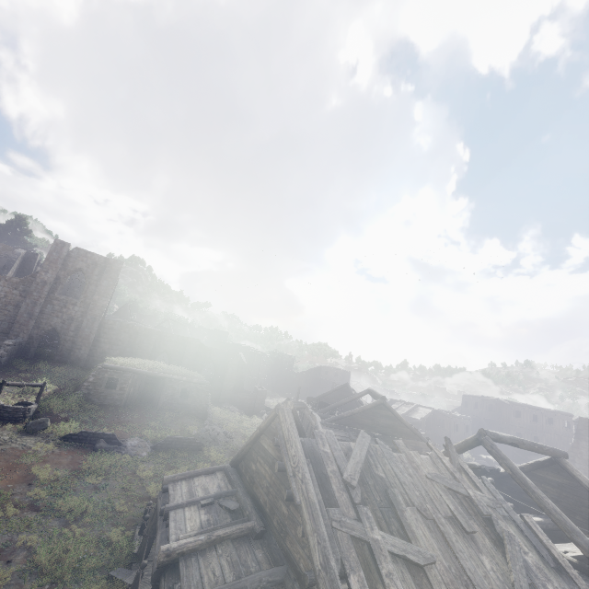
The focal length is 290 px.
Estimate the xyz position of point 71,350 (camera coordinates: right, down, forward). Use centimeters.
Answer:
(-2099, 524, 2770)

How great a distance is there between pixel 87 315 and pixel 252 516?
91.2 ft

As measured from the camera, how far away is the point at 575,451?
89.5 feet

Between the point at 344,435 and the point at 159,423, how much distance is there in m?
13.4

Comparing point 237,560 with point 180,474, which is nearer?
point 237,560

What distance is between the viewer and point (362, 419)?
73.5 ft

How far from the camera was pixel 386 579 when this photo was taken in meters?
5.99

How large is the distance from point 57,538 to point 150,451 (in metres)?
7.46

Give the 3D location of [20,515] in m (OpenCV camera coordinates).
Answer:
(-10.21, 8.26, 10.98)

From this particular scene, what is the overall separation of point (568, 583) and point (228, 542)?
8.81 m

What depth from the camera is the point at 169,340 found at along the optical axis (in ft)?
106

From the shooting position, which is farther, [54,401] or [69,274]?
[69,274]

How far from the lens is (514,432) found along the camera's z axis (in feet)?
129

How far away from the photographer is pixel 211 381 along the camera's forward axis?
39.0 m

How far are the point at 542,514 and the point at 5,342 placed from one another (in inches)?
1380

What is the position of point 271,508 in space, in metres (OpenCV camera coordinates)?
(-0.65, 5.91, 8.14)

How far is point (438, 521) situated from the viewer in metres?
7.75

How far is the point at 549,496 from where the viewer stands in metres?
13.6

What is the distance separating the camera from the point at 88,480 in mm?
14031

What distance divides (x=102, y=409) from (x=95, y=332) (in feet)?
34.9

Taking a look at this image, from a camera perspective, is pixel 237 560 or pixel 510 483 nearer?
pixel 237 560

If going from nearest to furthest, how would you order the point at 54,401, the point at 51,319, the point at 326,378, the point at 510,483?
the point at 510,483
the point at 54,401
the point at 51,319
the point at 326,378

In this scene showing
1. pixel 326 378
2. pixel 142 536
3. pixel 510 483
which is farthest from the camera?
pixel 326 378
